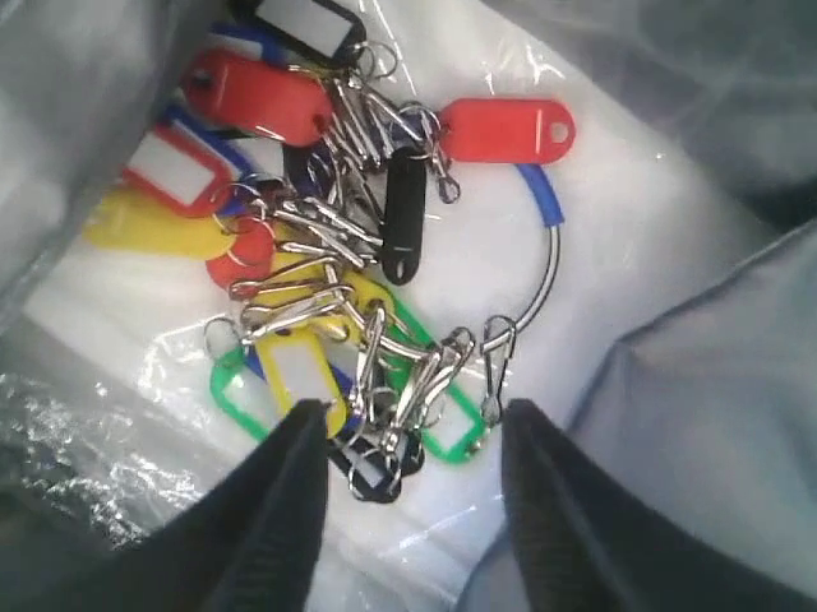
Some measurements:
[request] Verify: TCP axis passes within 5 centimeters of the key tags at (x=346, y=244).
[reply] yes
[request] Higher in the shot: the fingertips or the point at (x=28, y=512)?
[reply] the fingertips
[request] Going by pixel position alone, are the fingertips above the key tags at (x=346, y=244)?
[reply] no
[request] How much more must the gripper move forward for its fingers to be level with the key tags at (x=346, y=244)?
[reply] 4.2 inches
